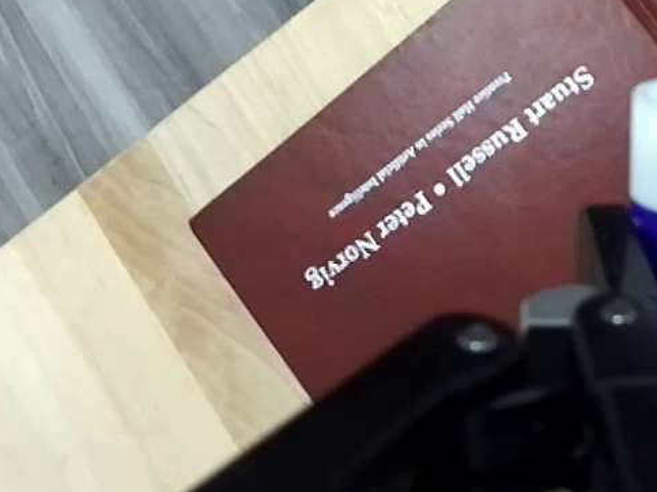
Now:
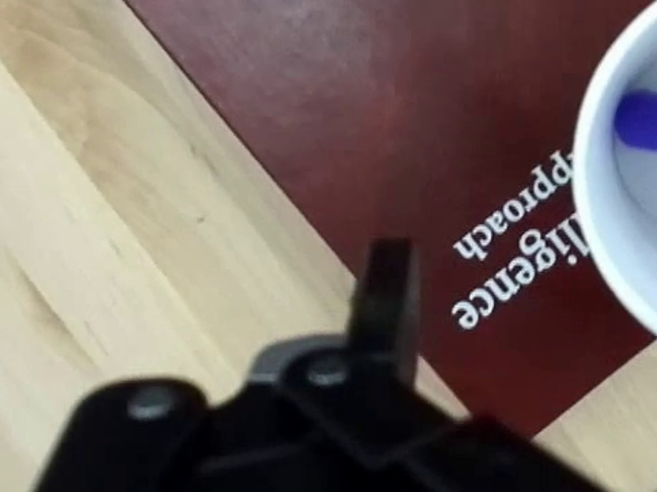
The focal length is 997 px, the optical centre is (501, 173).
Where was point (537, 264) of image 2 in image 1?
out of view
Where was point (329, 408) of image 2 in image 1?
on the gripper
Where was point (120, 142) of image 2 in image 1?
[255, 406]
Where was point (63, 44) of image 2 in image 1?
[213, 321]
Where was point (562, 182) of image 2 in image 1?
out of view
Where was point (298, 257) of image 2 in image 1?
out of view
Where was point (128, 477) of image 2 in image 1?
on the gripper
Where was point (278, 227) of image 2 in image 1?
hidden
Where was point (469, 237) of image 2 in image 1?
out of view
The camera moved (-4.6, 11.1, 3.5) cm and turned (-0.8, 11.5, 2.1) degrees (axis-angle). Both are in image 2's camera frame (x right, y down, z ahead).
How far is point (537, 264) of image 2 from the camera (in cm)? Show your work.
Same point in image 1: out of view, so can't triangulate
Depth ≈ 32.6 cm
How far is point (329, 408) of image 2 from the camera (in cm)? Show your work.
Same point in image 1: it moves with the camera, so can't triangulate
Depth ≈ 10.9 cm
